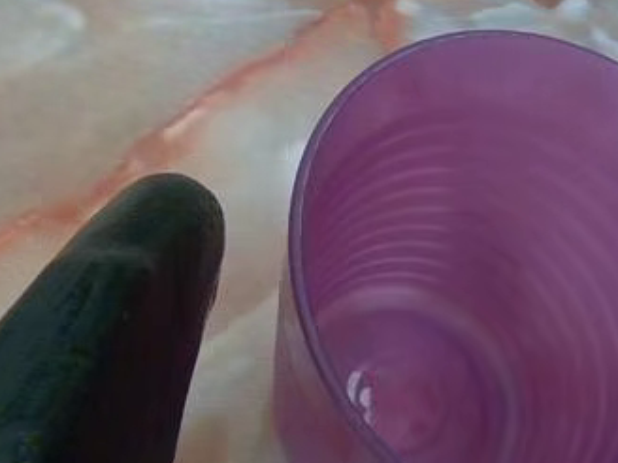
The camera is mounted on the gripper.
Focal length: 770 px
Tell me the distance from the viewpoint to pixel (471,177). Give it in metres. 0.135
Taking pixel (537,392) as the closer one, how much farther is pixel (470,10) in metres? 0.068
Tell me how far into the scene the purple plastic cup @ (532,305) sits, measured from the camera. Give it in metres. 0.155
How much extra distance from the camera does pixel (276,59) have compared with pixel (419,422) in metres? 0.043
